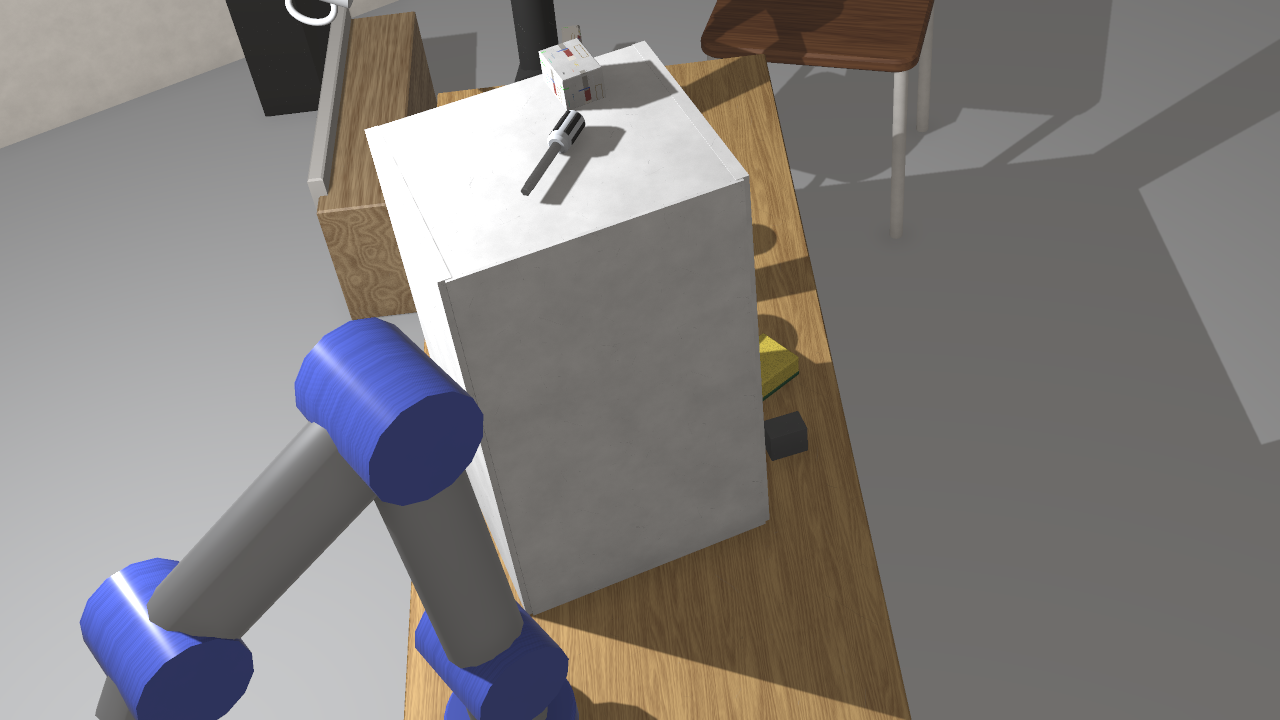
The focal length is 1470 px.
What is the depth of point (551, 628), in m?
1.68
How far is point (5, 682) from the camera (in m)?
2.60
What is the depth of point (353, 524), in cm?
277.7
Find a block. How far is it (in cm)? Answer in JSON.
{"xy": [785, 436], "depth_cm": 179.4}
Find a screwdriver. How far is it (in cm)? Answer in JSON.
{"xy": [556, 145], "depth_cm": 141.9}
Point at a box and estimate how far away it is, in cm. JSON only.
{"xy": [572, 74], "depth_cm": 146.4}
